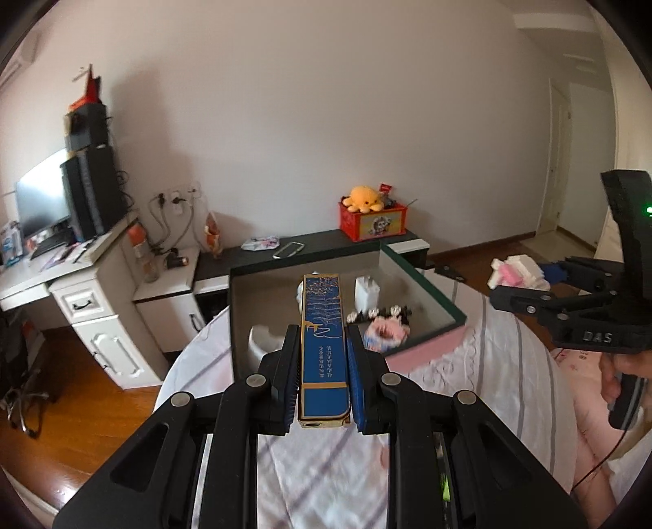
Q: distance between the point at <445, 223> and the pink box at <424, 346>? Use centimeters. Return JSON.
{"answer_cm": 173.3}
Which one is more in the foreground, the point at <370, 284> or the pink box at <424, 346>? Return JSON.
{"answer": "pink box at <424, 346>"}
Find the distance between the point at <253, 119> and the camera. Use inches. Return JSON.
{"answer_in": 40.4}
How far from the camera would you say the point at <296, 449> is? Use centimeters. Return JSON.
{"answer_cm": 20.0}
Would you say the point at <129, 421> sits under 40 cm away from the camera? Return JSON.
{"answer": false}
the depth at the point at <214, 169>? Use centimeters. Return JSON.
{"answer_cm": 108.1}
